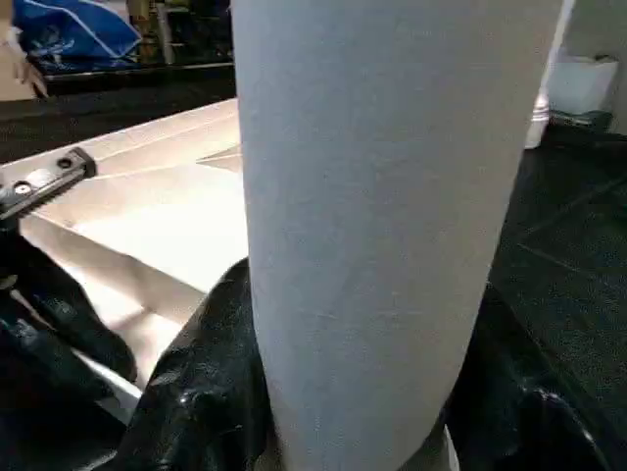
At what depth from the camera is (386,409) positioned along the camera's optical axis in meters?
0.066

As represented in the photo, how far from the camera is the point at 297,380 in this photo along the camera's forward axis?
2.61 inches

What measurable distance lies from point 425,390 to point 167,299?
0.167 metres

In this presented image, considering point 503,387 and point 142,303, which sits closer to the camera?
point 503,387

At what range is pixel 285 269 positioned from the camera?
58 millimetres

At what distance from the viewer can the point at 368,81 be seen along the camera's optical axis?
0.145ft

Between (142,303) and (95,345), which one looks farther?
(142,303)

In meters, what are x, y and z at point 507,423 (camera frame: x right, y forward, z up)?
(0.033, 0.062, -0.031)

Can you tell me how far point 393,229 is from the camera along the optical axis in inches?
2.01

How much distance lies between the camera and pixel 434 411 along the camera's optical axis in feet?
0.234

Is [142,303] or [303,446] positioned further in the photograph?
[142,303]

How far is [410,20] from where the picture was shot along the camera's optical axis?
0.041 m

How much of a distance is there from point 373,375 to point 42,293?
0.504ft

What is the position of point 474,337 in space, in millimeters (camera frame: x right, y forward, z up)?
(31, 72, -19)

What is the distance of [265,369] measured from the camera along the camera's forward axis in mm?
71

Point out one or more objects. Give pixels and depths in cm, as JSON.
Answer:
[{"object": "tube", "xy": [383, 217], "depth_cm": 5.0}]
